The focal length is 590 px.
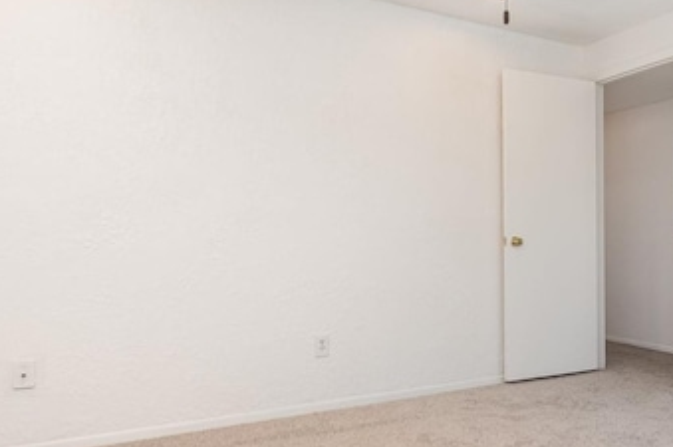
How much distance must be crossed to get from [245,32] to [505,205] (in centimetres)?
187

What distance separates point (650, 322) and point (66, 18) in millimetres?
4784

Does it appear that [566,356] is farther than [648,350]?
No

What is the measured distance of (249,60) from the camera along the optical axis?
3.21 meters

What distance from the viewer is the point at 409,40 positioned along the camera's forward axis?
356 centimetres

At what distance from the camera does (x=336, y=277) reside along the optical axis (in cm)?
335

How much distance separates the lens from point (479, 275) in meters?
3.70

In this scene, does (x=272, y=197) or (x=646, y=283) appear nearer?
(x=272, y=197)

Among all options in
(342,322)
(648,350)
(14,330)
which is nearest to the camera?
(14,330)

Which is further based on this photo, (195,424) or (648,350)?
(648,350)

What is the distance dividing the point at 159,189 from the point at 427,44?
1.79m

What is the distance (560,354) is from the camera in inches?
151

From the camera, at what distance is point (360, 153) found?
343 cm

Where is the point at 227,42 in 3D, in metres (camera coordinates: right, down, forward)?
(-0.54, -0.93, 3.17)

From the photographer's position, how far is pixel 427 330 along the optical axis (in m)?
3.55

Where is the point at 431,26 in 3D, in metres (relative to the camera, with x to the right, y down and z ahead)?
(0.61, -1.23, 3.62)

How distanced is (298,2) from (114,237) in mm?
1555

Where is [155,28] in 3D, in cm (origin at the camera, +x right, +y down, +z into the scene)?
(-85, -94, 303)

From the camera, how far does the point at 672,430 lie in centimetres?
265

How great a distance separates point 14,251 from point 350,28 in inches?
78.8

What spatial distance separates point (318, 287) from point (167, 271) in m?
0.77

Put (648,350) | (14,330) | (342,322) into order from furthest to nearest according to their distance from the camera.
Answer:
(648,350) → (342,322) → (14,330)

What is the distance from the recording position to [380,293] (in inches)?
136
